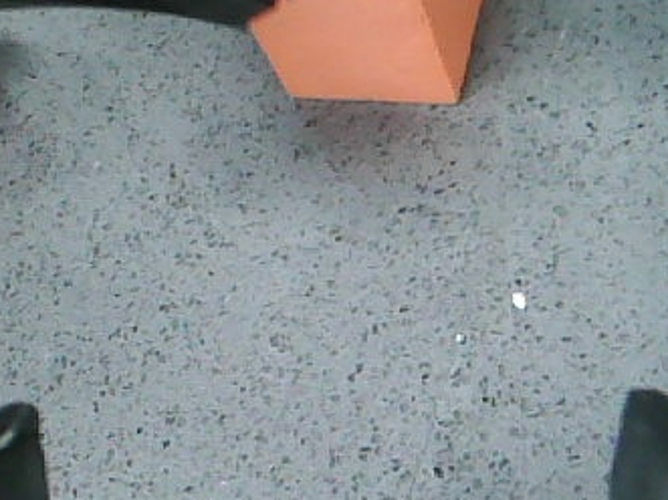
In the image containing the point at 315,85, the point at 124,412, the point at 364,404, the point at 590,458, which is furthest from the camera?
the point at 315,85

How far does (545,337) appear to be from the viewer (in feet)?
0.952

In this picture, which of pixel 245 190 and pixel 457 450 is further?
pixel 245 190

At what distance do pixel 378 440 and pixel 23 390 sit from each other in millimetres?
123

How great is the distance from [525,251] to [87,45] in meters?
0.199

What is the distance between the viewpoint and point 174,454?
30.6cm

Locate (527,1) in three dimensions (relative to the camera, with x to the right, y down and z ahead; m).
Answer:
(0.068, -0.087, 0.344)

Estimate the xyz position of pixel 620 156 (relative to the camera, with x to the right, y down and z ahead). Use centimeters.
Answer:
(8.9, -2.9, 30.9)

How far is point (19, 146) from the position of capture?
1.247 ft

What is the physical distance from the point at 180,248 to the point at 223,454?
0.074 metres

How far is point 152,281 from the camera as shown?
1.103 feet

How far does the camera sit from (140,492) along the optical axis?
30.4 centimetres

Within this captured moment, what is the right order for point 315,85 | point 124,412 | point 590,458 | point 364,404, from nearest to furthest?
point 590,458
point 364,404
point 124,412
point 315,85

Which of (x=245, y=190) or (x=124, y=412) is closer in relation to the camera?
(x=124, y=412)

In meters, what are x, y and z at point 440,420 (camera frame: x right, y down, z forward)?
(0.031, 0.049, 0.288)

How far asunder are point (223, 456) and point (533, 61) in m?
0.164

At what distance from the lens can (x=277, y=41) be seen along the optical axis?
1.060 ft

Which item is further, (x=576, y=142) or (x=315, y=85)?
(x=315, y=85)

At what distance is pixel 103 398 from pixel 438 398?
0.357ft

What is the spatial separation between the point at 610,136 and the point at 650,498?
222mm

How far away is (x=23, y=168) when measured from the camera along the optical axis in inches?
14.74

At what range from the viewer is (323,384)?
11.93 inches

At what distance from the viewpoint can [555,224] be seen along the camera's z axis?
0.305m
